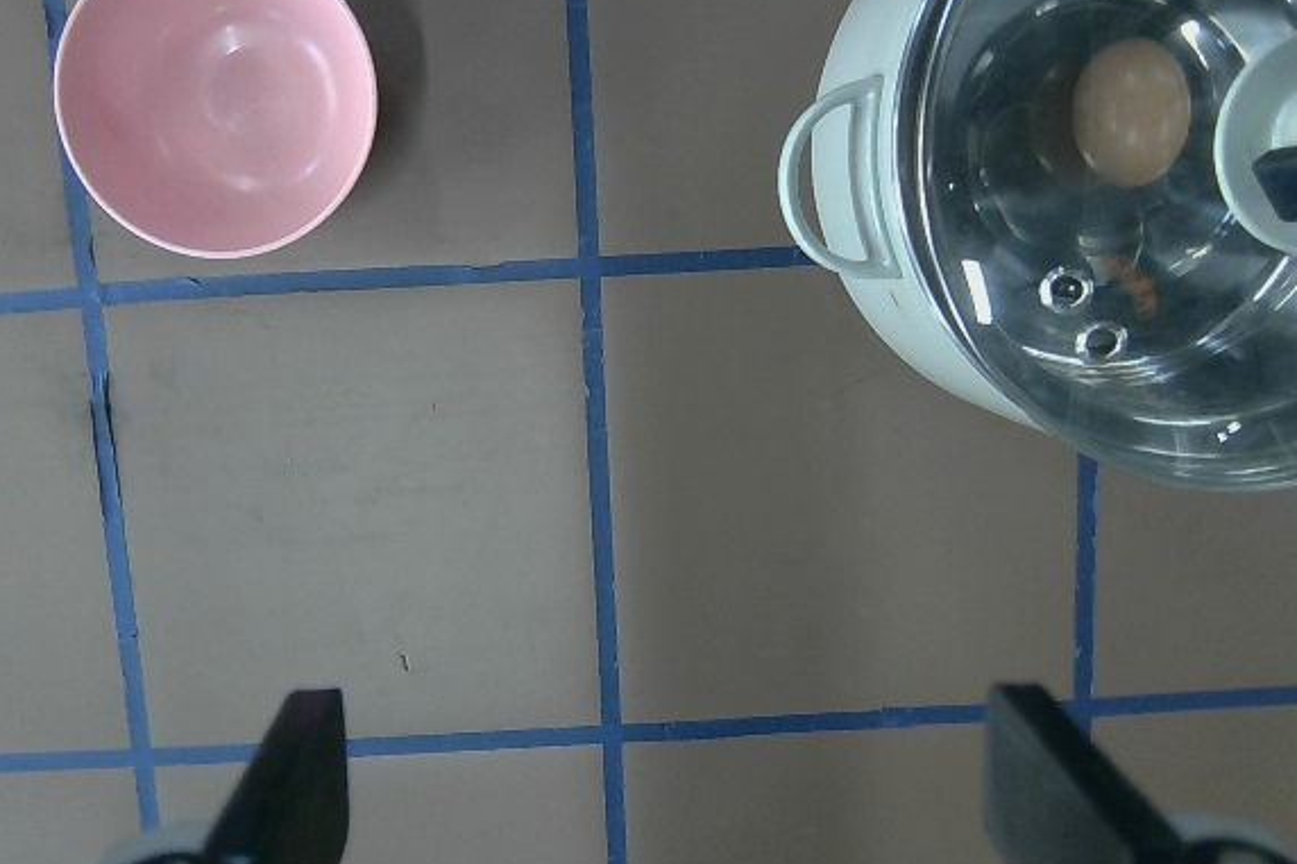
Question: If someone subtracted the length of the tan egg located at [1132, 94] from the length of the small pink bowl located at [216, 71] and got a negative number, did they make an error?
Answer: yes

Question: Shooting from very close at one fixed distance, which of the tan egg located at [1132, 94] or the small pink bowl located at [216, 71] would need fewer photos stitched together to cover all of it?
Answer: the tan egg

